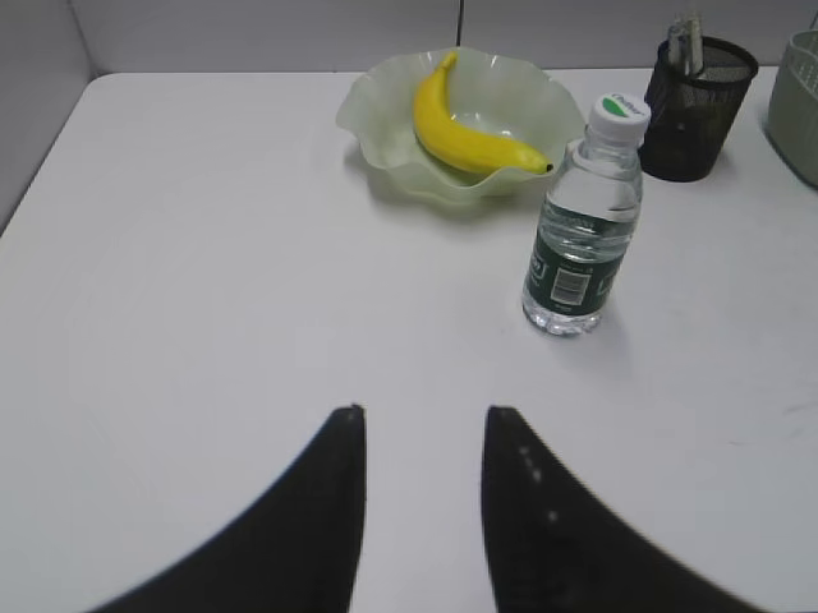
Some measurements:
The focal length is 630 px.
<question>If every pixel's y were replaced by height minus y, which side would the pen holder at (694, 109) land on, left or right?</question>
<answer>right</answer>
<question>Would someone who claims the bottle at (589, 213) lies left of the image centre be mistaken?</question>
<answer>yes</answer>
